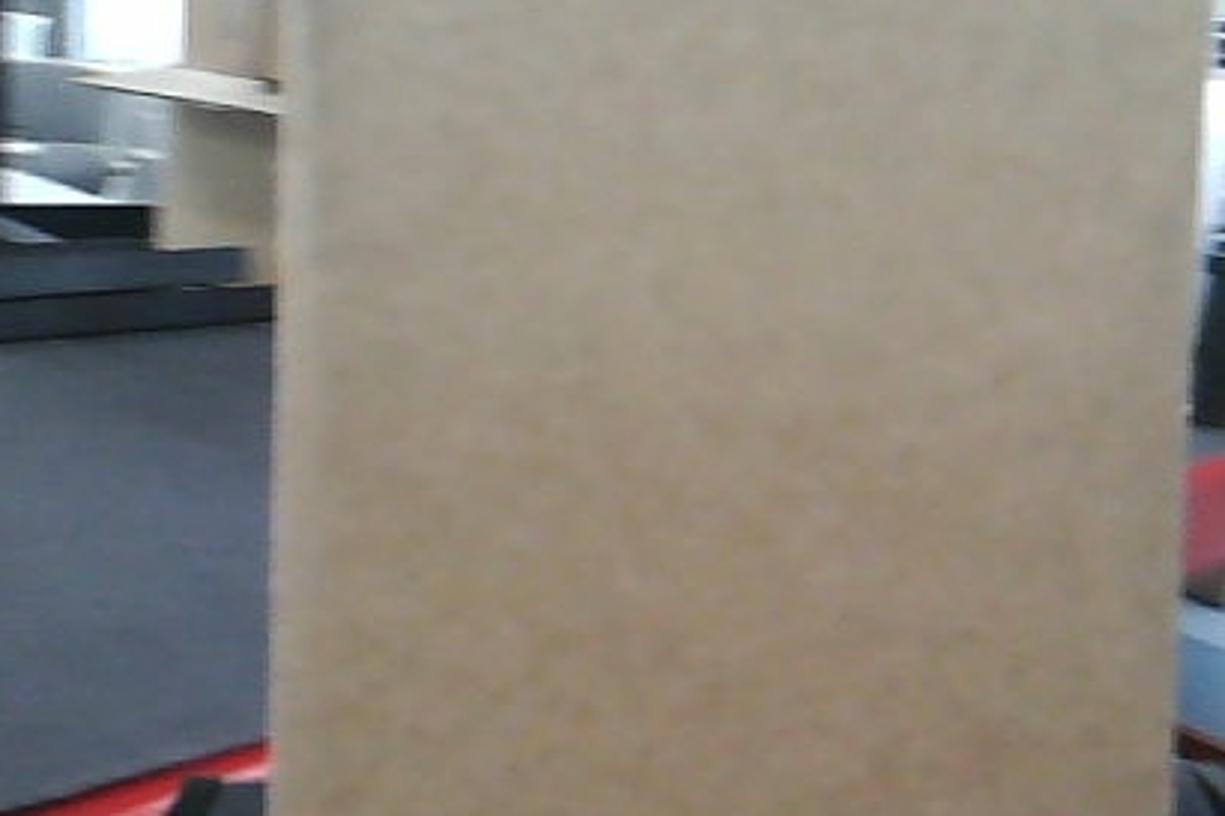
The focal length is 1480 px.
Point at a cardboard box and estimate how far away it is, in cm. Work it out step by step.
Location: (745, 548)
Endpoints: (277, 505), (1179, 522)
Size in the image = sqrt((1179 - 277)**2 + (522 - 505)**2) = 902 px
True size ~ 6.0 cm
Distance from the camera = focal length * true size / size in the image = 1480 * 6.0 / 902 = 9.8 cm
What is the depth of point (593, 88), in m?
0.104
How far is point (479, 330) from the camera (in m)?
0.105
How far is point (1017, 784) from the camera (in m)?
0.106
